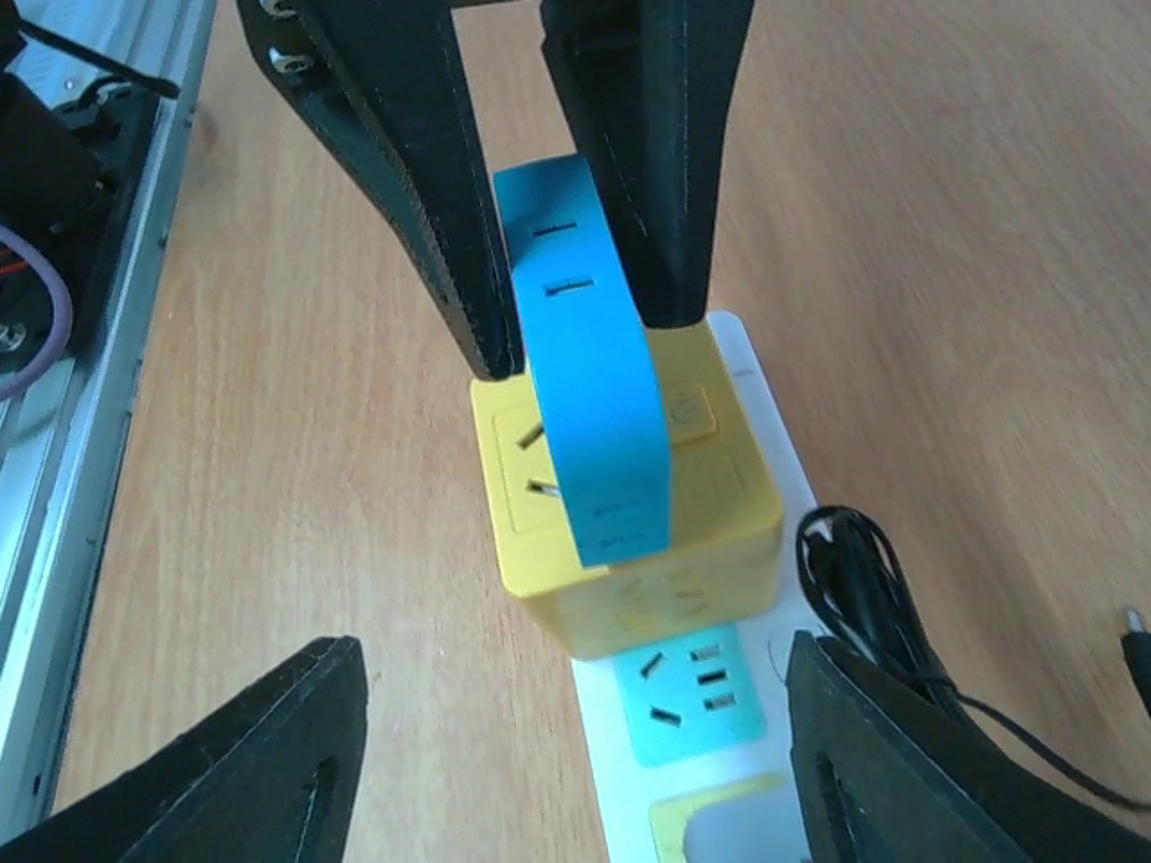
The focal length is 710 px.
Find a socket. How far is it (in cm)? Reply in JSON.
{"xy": [689, 696], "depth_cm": 18.1}
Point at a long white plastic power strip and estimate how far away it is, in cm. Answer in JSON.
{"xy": [630, 786], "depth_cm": 17.5}
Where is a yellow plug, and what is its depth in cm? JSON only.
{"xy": [716, 576], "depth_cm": 15.3}
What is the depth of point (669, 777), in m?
0.17
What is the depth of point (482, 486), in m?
0.26
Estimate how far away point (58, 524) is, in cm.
28.5
